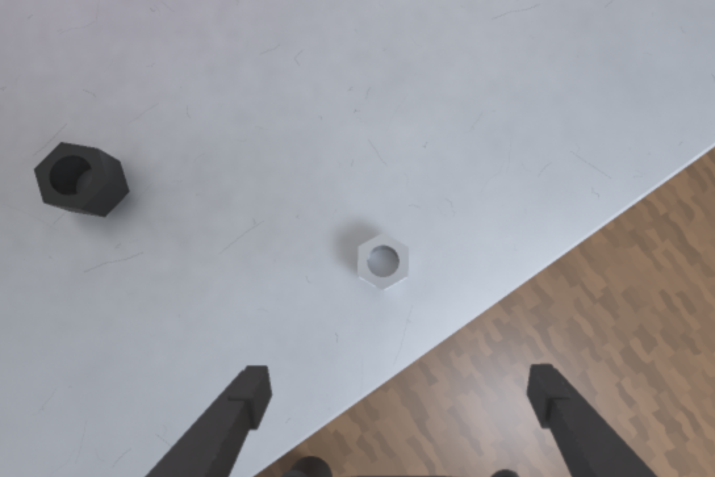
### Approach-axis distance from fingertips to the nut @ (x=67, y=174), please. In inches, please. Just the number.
4.2

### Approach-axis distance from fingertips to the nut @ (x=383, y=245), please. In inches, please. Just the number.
3.5

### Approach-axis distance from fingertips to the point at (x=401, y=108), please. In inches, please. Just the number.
5.6

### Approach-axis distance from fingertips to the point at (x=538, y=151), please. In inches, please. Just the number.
5.2

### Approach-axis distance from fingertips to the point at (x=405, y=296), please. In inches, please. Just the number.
3.5

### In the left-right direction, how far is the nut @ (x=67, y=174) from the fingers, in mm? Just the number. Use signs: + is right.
-172

